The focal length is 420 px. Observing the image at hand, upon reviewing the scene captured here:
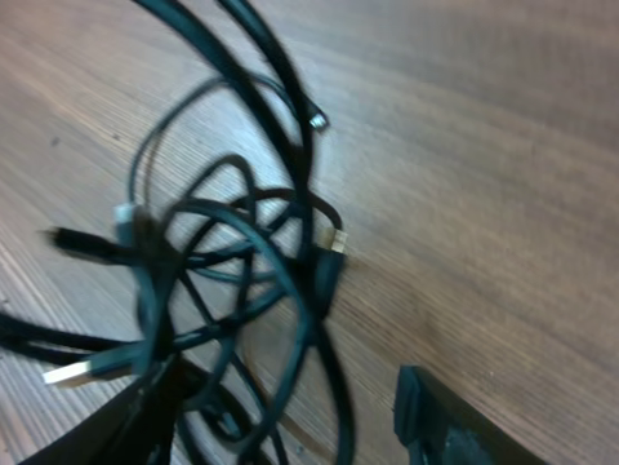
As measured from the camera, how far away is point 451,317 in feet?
0.753

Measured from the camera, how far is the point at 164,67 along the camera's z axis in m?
0.364

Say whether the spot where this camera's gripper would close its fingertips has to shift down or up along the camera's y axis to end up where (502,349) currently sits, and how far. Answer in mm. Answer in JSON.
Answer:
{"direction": "down", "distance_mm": 25}

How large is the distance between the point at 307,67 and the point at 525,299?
0.211m

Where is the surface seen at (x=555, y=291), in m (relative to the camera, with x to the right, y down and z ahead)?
(0.124, 0.030, 0.215)

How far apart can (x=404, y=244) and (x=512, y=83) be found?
0.115m

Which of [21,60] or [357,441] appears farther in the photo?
[21,60]

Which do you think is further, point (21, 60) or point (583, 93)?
point (21, 60)

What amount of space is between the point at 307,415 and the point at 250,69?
0.253 meters

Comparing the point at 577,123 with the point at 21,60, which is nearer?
the point at 577,123

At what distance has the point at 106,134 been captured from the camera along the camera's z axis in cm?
36.9

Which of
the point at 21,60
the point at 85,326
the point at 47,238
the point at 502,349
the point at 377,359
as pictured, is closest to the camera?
the point at 502,349

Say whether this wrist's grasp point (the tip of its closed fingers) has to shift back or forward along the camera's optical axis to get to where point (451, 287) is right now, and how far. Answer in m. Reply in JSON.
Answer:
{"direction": "forward", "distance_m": 0.139}

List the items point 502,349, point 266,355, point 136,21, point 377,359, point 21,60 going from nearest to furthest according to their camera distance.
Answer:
1. point 502,349
2. point 377,359
3. point 266,355
4. point 136,21
5. point 21,60

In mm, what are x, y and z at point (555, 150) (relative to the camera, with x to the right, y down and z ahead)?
(134, -45, 233)

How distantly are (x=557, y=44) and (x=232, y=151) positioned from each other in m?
0.218

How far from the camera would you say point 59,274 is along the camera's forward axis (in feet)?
1.133

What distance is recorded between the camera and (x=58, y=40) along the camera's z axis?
438 millimetres

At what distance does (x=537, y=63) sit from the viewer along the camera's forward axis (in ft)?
0.815

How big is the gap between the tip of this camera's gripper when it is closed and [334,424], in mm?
160

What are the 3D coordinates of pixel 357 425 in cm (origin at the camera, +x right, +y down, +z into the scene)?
(2.7, 10.7, 23.2)

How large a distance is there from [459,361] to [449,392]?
157mm

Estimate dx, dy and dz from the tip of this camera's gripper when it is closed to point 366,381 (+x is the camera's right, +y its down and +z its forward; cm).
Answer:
(3.6, 4.9, 14.1)

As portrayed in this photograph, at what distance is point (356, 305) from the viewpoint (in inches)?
9.82

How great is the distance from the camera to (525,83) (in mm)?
248

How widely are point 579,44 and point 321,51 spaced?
161mm

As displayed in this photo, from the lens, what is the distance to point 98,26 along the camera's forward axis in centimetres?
41.7
